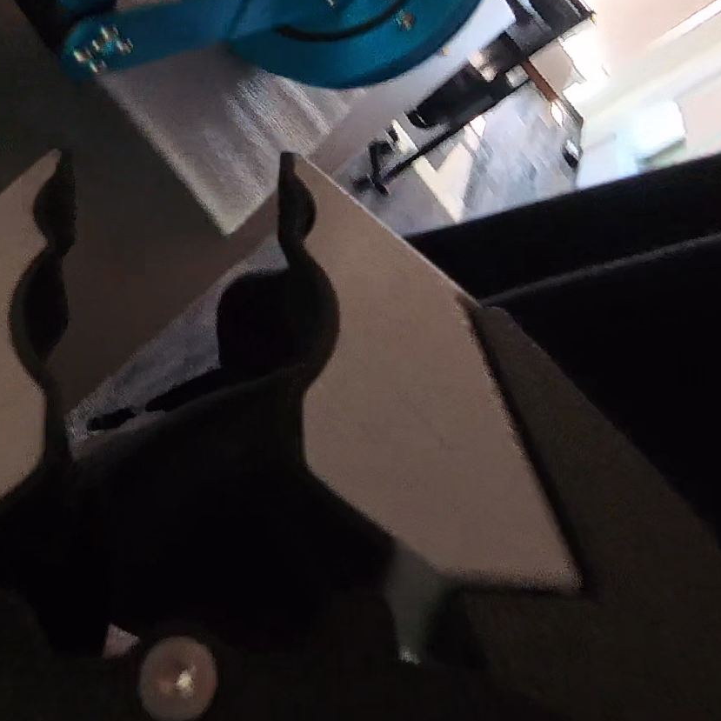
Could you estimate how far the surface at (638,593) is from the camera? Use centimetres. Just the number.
7.4
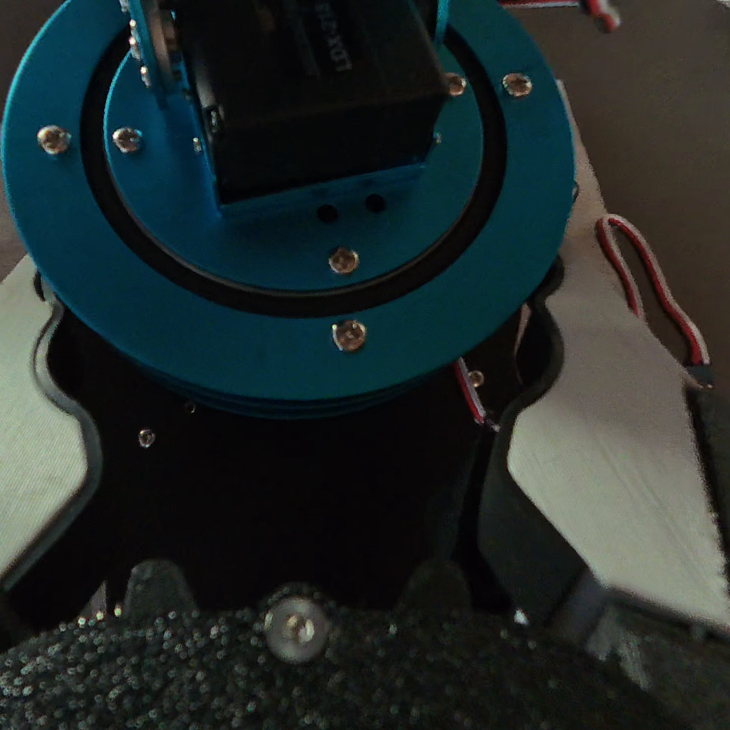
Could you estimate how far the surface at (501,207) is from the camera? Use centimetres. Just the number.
11.0
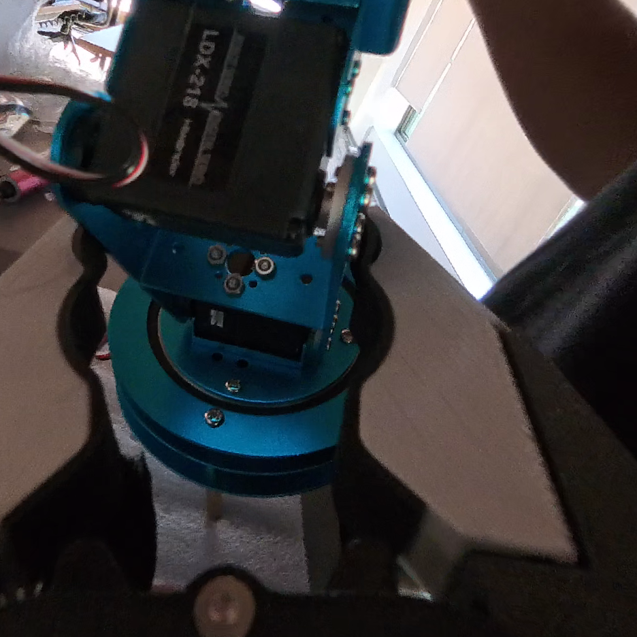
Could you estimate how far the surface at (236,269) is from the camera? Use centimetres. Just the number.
12.2
